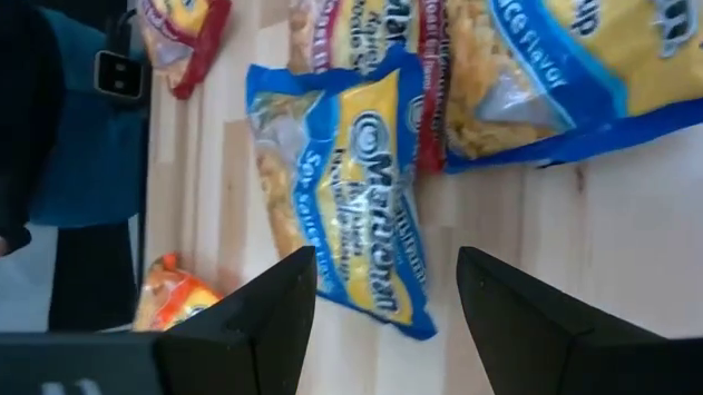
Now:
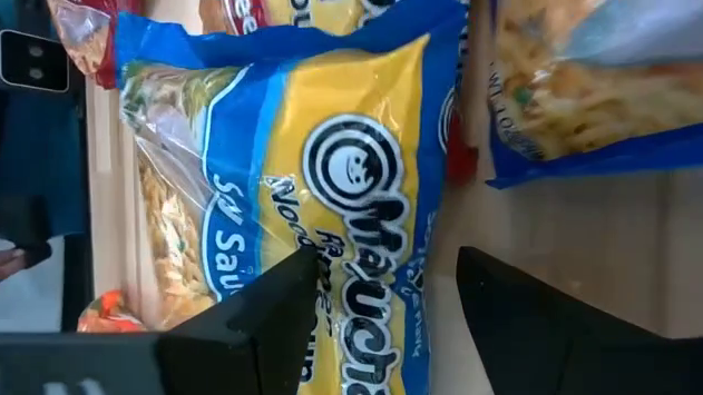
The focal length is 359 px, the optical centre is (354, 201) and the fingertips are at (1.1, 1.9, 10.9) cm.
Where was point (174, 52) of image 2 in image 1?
[284, 86]
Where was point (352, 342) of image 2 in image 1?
[374, 257]
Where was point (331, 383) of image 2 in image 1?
[362, 282]
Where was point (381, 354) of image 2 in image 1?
[390, 263]
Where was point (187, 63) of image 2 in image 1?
[292, 91]
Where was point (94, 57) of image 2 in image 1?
[175, 76]
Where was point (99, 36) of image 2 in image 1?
[182, 62]
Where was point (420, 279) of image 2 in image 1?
[407, 211]
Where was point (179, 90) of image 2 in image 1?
[289, 107]
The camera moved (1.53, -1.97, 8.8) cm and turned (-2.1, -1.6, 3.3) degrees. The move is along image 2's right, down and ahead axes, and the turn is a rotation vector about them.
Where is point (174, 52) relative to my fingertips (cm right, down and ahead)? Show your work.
Same point in image 1: (284, 86)
Lens distortion: small
Corrected for the turn = (284, 86) rotated by (2.1, 1.6, -3.3) degrees = (287, 76)
Disparity in x = 287 - 174 = 113 px
Pixels from centre = 287 - 354 = -67 px
Depth = (focal length × move right - pixels from centre × move ahead) / disparity = (359 × 1.53 - (-67) × 8.8) / 113 = (549.27 - (-589.6)) / 113 = 1138.87 / 113 = 10.1 cm
Right of the camera = (x - centre x) × depth / focal length = (174 - 354) × 10.1 / 359 = -5.1 cm
Down from the camera = (y - centre y) × depth / focal length = (52 - 201) × 10.1 / 359 = -4.2 cm
From the fingertips = (right, down, depth) - fingertips = (-5.1, -4.2, 10.1) - (1.1, 1.9, 10.9) = (-6.2, -6.1, -0.8) cm
Would the fingertips close on that exact spot? no
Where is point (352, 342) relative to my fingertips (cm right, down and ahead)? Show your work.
Same point in image 1: (374, 257)
Lens distortion: small
Corrected for the turn = (374, 257) rotated by (2.1, 1.6, -3.3) degrees = (387, 242)
Disparity in y = 242 - 342 = -100 px
Pixels from centre = 242 - 201 = 41 px
Depth = (focal length × move down - pixels from centre × move ahead) / disparity = (359 × (-1.97) - 41 × 8.8) / (-100) = (-707.23 - 360.8) / (-100) = -1068.03 / (-100) = 10.7 cm
Right of the camera = (x - centre x) × depth / focal length = (352 - 354) × 10.7 / 359 = -0.1 cm
Down from the camera = (y - centre y) × depth / focal length = (342 - 201) × 10.7 / 359 = 4.2 cm
From the fingertips = (right, down, depth) - fingertips = (-0.1, 4.2, 10.7) - (1.1, 1.9, 10.9) = (-1.2, 2.3, -0.2) cm
Would the fingertips close on that exact spot? no
